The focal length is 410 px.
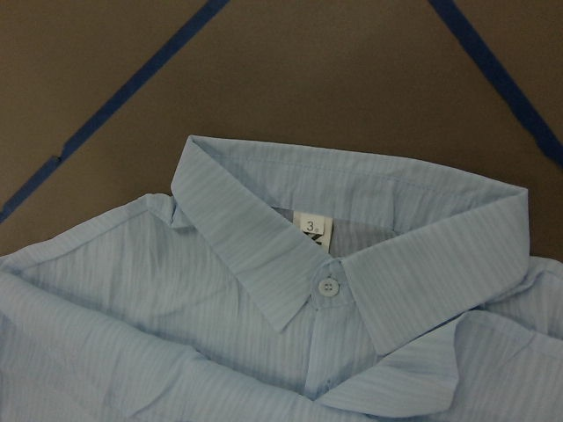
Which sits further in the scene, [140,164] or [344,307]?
[140,164]

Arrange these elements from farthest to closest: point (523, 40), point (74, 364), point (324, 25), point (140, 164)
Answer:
point (74, 364) → point (140, 164) → point (324, 25) → point (523, 40)

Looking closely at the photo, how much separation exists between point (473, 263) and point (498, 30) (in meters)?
0.128

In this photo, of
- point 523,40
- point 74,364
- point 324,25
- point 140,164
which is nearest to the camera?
point 523,40

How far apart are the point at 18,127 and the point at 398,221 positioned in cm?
28.6

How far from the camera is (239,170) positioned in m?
0.260

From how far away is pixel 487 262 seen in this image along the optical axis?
22.7cm

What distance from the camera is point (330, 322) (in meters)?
0.257

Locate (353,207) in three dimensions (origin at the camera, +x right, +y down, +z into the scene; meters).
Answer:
(0.043, -0.002, 0.248)

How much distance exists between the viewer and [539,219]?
8.71 inches

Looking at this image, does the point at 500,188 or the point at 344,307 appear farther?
the point at 344,307

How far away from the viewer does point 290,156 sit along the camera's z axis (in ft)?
0.834

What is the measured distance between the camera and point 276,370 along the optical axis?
0.884 ft

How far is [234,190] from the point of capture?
0.264 metres

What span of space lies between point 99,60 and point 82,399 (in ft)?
0.840

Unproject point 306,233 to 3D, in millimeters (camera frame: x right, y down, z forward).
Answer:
(15, 15, 256)

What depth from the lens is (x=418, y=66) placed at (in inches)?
9.11

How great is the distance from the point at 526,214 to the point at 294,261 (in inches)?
5.27

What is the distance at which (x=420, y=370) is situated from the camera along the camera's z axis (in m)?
0.243

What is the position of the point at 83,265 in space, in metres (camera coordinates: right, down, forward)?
(-0.149, 0.042, 0.304)

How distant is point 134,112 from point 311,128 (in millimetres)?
125

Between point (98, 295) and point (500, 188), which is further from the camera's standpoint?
point (98, 295)

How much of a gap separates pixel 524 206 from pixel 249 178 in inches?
6.22
